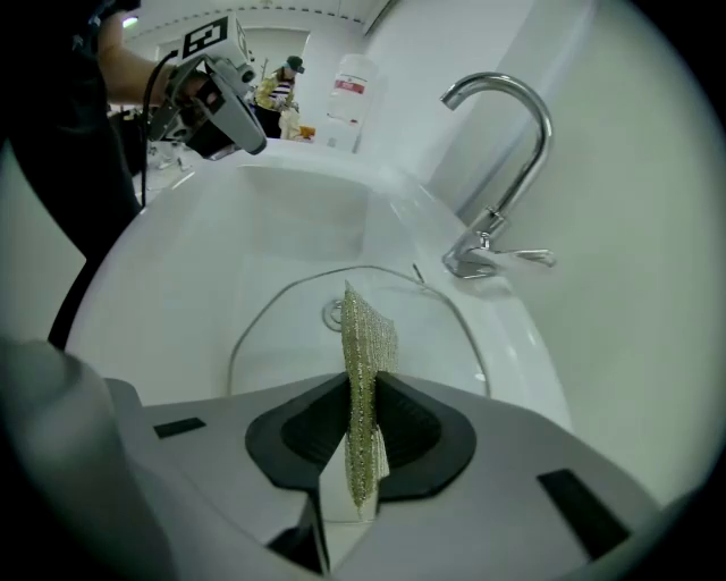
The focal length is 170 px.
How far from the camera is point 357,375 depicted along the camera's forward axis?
9.7 centimetres

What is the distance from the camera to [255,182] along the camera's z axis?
1.026ft

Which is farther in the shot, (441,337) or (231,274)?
(231,274)

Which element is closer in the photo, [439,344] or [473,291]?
[439,344]

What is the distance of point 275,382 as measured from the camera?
0.204 m

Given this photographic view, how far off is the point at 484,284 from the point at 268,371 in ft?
1.153

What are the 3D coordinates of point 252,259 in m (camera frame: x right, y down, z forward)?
(-0.221, -0.058, 0.300)

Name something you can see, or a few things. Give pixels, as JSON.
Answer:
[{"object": "sink", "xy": [158, 262]}, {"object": "mesh scouring cloth", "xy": [366, 352]}, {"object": "glass pot lid", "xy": [437, 339]}]

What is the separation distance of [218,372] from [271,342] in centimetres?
8.8

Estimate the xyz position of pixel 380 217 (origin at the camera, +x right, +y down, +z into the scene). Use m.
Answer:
(0.035, -0.157, 0.360)

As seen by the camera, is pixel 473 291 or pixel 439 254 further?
pixel 439 254

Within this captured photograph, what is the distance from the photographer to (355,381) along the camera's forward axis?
9.5cm

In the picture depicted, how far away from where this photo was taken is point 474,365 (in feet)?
0.540

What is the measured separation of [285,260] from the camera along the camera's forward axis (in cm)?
33.0

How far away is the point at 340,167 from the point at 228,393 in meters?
0.544

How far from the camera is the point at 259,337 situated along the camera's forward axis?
0.757ft

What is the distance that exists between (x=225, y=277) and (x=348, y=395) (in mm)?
282

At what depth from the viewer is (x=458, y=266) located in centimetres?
24.4
